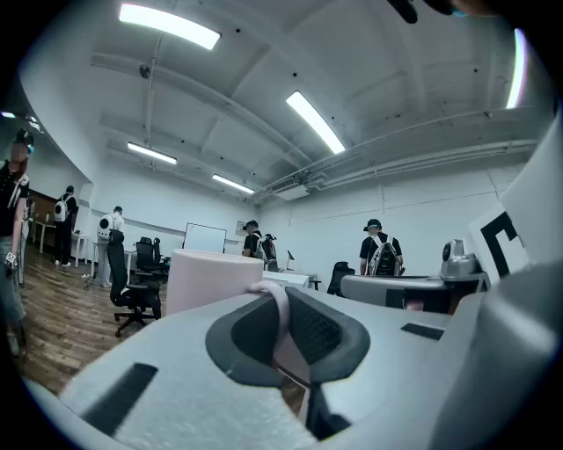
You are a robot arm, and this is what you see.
Question: Let me know how far beyond the spot at (234, 134) the spot at (319, 192) sits along the viewing direction.
Answer: From the camera, the spot at (319, 192) is more distant than the spot at (234, 134) by 3.9 ft.

Question: Guess how far the spot at (193, 145) is from the lens.
Answer: Measured from the camera, the spot at (193, 145) is 8.7 ft away.

Question: Work out how far the spot at (397, 237) is from the camera's viewpoint.
Answer: The camera is separated from the spot at (397, 237) by 6.9 ft.

Question: How far from the camera would you say the spot at (283, 237) is?
Answer: The estimated depth of the spot at (283, 237) from the camera is 13.9 ft.

